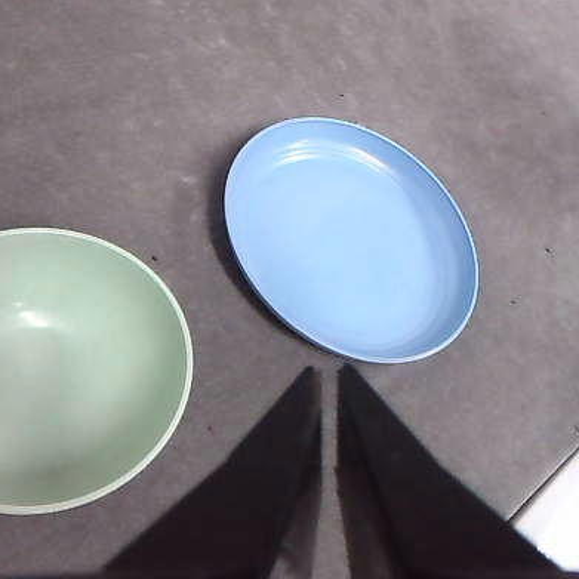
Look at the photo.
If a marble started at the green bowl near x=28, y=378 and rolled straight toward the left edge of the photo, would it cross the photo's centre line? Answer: no
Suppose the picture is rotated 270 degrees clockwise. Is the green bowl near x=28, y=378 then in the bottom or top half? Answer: bottom
